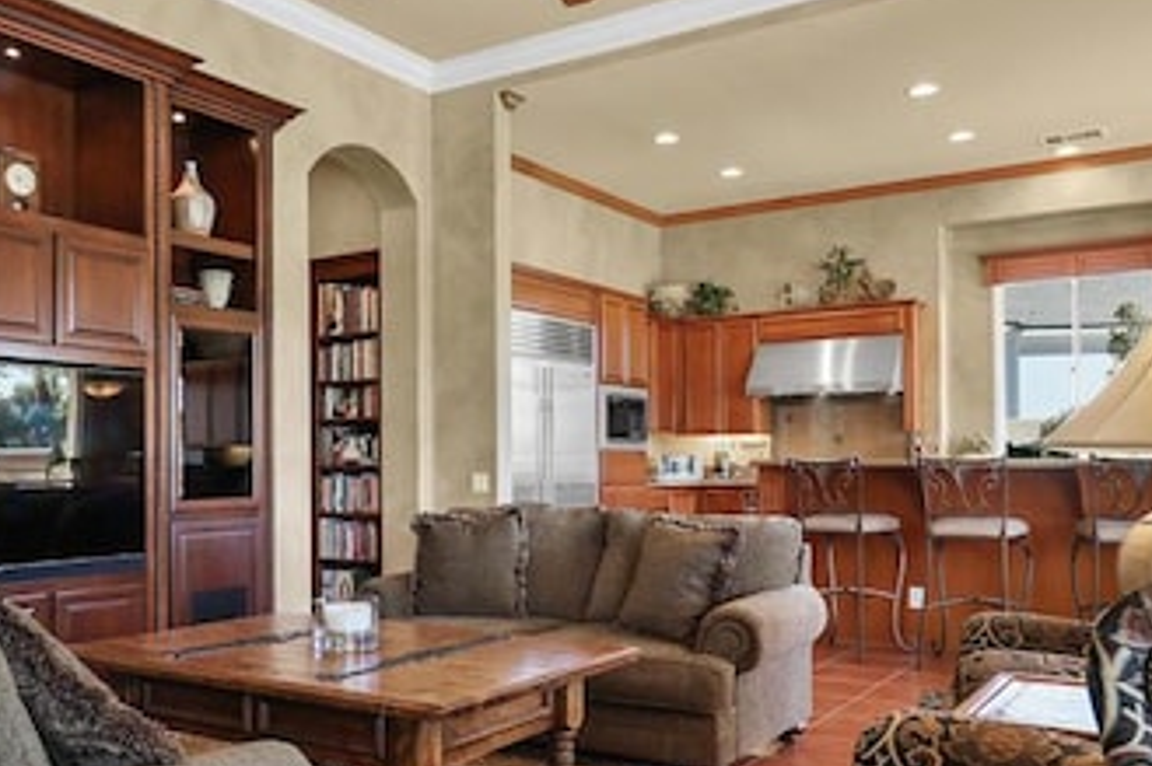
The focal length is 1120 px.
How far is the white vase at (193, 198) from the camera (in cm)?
481.2
